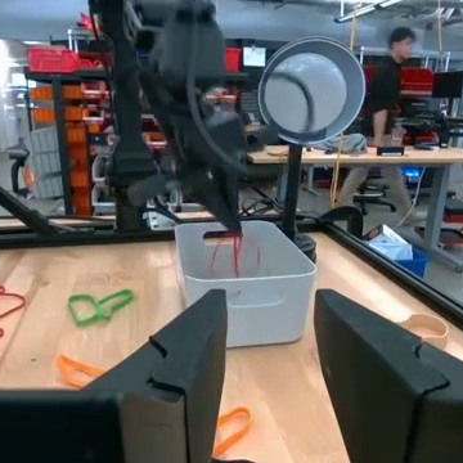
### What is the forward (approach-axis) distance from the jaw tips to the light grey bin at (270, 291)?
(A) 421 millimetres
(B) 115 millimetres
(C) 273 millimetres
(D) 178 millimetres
C

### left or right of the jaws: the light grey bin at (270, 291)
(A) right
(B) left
A

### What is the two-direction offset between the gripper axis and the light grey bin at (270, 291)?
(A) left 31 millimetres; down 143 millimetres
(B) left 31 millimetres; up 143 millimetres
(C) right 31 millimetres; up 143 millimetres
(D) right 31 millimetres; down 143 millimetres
D

